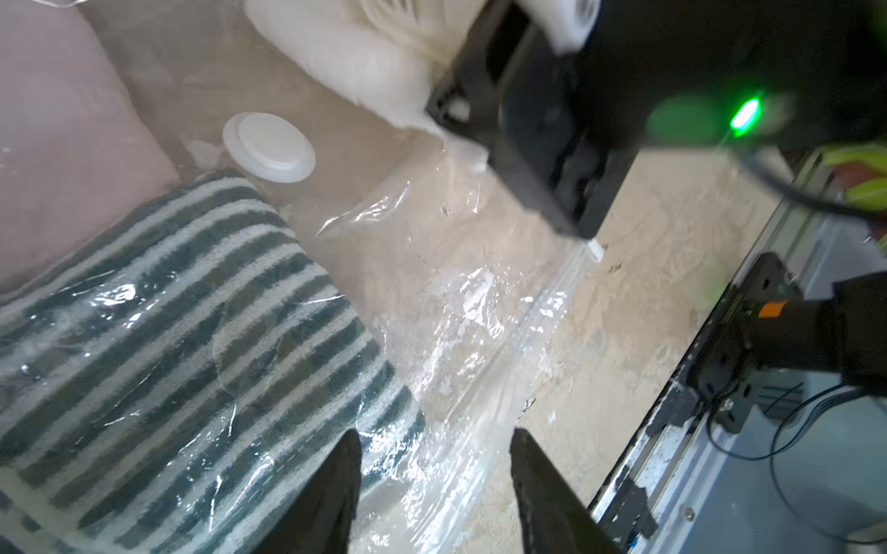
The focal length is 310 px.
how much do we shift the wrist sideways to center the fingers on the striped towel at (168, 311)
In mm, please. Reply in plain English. Something like 130 mm to the left.
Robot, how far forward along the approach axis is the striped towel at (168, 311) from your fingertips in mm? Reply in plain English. Approx. 62 mm.
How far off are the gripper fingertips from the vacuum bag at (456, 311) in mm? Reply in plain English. Approximately 152 mm.
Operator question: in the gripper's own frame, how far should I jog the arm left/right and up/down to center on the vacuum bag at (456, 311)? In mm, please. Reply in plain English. Go 12 mm to the right and 49 mm down.
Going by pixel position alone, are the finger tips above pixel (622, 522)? Yes.
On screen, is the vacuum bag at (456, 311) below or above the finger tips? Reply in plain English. The vacuum bag at (456, 311) appears above the finger tips in the picture.
